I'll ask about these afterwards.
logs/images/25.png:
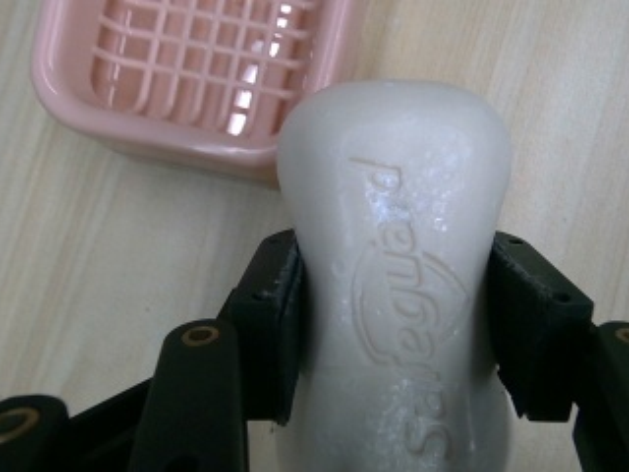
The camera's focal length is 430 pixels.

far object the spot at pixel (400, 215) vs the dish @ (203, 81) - the dish @ (203, 81)
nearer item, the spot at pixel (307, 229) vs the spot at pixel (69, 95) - the spot at pixel (307, 229)
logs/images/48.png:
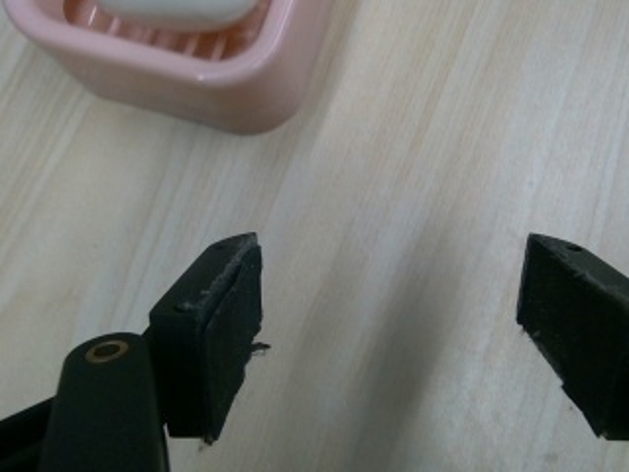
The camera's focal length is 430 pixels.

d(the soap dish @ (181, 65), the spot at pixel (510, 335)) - 13 cm
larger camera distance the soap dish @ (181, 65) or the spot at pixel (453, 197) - the spot at pixel (453, 197)
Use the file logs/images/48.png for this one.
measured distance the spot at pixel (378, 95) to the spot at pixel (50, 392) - 15 cm
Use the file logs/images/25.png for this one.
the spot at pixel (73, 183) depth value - 16 cm
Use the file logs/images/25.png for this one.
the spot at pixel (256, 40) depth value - 14 cm
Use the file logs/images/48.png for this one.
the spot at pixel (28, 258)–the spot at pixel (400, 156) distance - 13 cm
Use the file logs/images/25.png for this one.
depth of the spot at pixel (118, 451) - 6 cm
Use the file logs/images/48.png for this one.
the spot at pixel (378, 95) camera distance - 15 cm
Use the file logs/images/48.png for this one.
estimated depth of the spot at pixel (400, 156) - 14 cm
